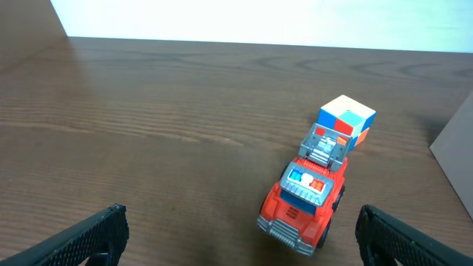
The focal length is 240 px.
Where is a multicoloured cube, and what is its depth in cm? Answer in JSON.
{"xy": [345, 115], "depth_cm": 29.4}
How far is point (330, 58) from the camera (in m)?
0.519
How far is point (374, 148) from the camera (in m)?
0.321
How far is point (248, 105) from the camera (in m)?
0.396
